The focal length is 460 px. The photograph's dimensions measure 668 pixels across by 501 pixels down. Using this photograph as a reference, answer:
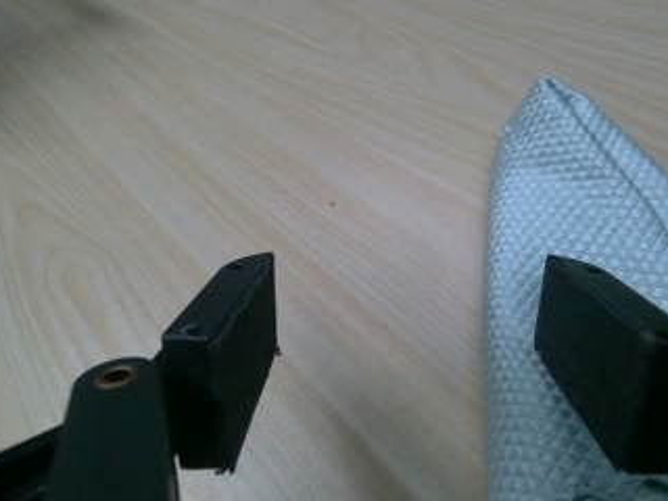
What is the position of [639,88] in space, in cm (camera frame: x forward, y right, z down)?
(17.6, 12.5, -6.6)

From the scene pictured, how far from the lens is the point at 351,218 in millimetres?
164

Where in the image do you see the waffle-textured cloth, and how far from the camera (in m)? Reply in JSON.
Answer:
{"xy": [598, 209], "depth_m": 0.122}

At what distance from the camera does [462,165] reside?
16.9 cm

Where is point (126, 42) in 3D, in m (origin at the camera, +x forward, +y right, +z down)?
(0.283, -0.126, -0.127)

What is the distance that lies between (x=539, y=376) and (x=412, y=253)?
6.8cm

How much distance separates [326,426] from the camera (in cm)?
12.1

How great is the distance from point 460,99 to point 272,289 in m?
0.140

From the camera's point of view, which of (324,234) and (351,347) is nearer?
(351,347)

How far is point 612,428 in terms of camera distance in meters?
0.068

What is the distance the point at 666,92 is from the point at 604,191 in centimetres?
8.8

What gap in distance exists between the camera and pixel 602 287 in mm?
75

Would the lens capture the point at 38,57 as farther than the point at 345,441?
Yes

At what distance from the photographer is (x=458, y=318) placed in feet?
0.434

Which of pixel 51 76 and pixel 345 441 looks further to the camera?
pixel 51 76

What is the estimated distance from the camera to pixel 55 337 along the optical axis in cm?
15.7

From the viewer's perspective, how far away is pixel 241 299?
7.7 cm

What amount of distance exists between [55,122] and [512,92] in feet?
0.740
